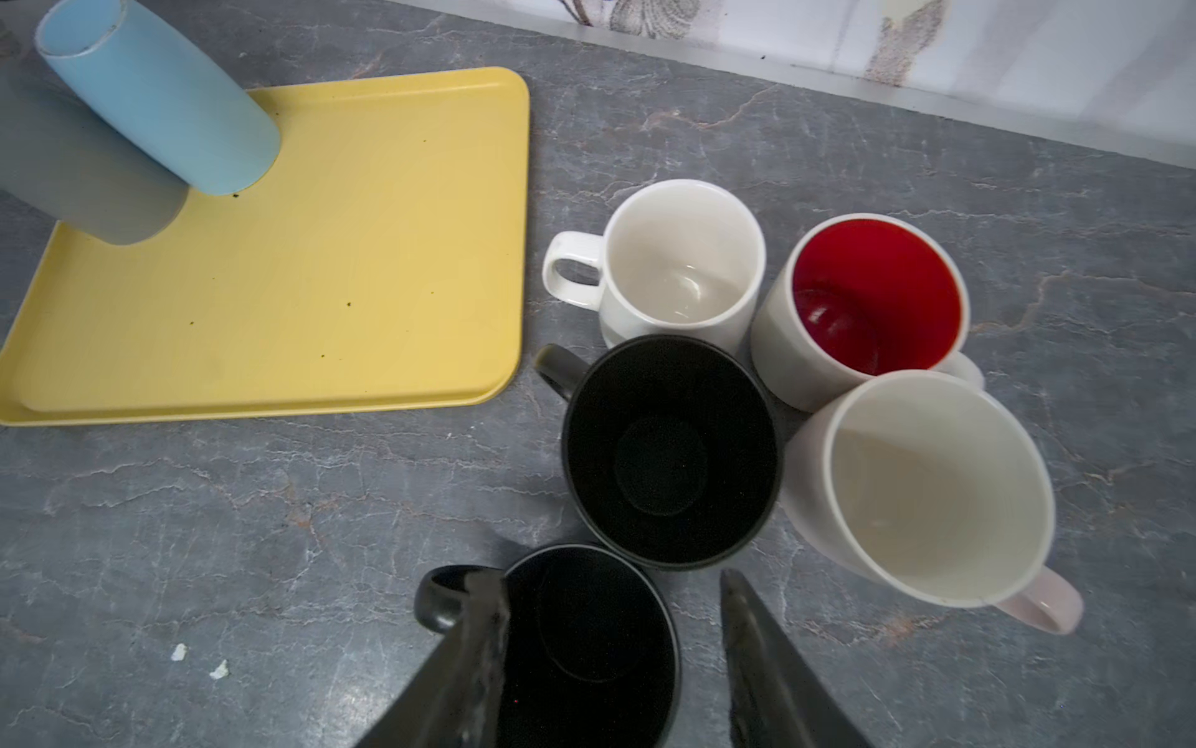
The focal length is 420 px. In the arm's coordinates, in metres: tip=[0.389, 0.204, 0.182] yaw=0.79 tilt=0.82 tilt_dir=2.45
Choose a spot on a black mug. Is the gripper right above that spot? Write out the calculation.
Black mug: at (583, 641)
Spot straight below the gripper: (624, 570)
Offset right in the image ≈ -0.030 m
Offset up in the image ≈ -0.042 m
Image right, in the arm's axes = (cos(yaw), sin(yaw)) = (cos(0.79), sin(0.79)) = (0.704, 0.710)
Image up, in the arm's axes = (-sin(yaw), cos(yaw)) = (-0.710, 0.704)
Move = offset right × image right + offset up × image up = -0.030 × (0.704, 0.710) + (-0.042) × (-0.710, 0.704) = (0.009, -0.051) m
New position = tip + move = (0.389, 0.204) + (0.009, -0.051) = (0.398, 0.153) m
Length of the move = √(0.009² + (-0.051)²) = 0.052 m
Lined up (within 0.02 m)? 0.052 ≥ 0.02, so no
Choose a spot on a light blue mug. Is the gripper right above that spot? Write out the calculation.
Light blue mug: at (162, 110)
Spot straight below the gripper: (624, 570)
Offset right in the image ≈ -0.311 m
Offset up in the image ≈ 0.262 m
Image right, in the arm's axes = (cos(yaw), sin(yaw)) = (cos(0.79), sin(0.79)) = (0.704, 0.710)
Image up, in the arm's axes = (-sin(yaw), cos(yaw)) = (-0.710, 0.704)
Move = offset right × image right + offset up × image up = -0.311 × (0.704, 0.710) + 0.262 × (-0.710, 0.704) = (-0.405, -0.036) m
New position = tip + move = (0.389, 0.204) + (-0.405, -0.036) = (-0.016, 0.168) m
Length of the move = √((-0.405)² + (-0.036)²) = 0.407 m
Lined up (within 0.02 m)? 0.407 ≥ 0.02, so no
